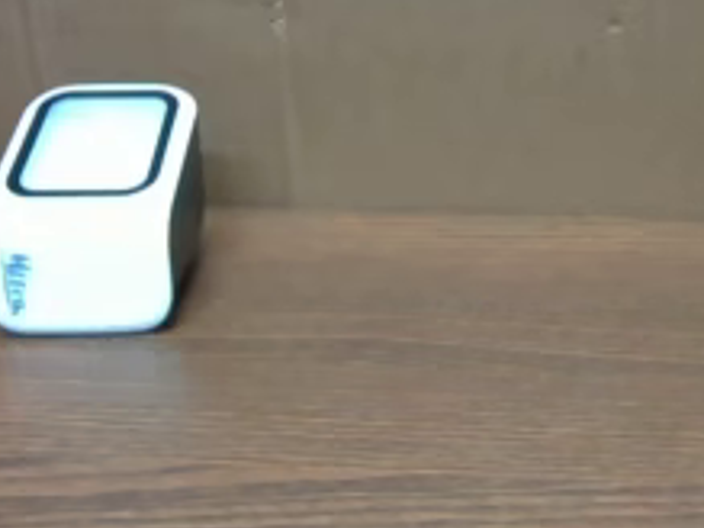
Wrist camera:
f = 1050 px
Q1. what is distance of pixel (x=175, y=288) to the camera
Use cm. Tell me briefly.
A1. Along the camera's viewing axis, pixel (x=175, y=288) is 52.9 cm out.

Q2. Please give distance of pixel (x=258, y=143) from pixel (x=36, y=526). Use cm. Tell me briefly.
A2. As the crow flies, pixel (x=258, y=143) to pixel (x=36, y=526) is 30.6 cm.

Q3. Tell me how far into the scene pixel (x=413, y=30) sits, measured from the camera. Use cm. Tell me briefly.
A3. Seen from the camera, pixel (x=413, y=30) lies at a depth of 60.2 cm.

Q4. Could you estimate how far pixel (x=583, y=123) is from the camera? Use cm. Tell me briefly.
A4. Pixel (x=583, y=123) has a depth from the camera of 60.4 cm.

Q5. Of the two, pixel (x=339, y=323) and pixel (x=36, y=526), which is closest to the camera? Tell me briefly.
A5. Between pixel (x=339, y=323) and pixel (x=36, y=526), the one closer to the camera is pixel (x=36, y=526).

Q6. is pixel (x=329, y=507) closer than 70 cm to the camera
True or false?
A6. true

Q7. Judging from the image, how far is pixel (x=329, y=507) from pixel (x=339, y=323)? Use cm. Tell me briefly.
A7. The actual distance between pixel (x=329, y=507) and pixel (x=339, y=323) is close to 14.4 cm.

